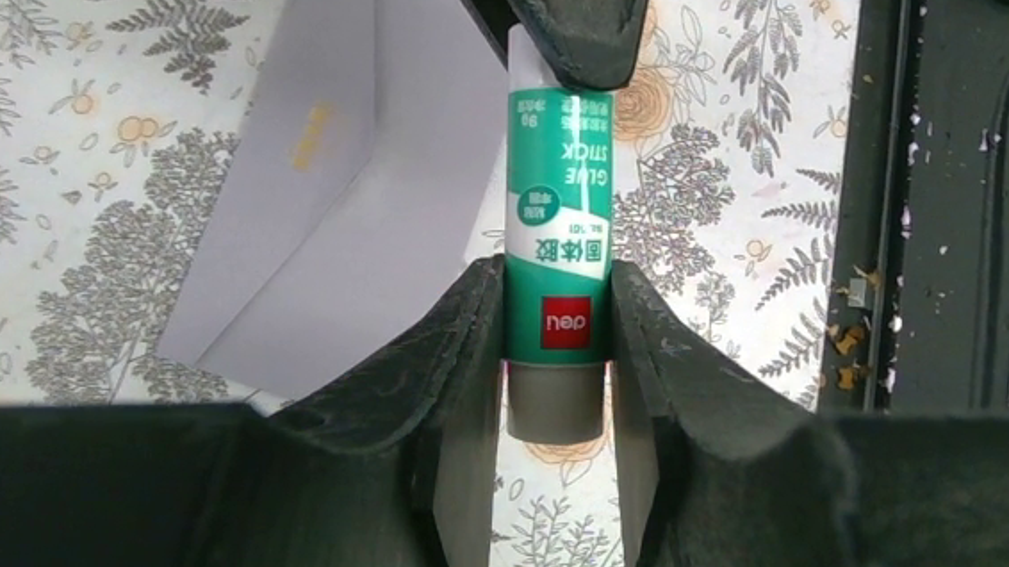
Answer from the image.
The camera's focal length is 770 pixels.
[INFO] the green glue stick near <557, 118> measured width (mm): 18
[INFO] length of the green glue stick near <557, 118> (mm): 62
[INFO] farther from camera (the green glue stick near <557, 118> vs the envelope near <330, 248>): envelope
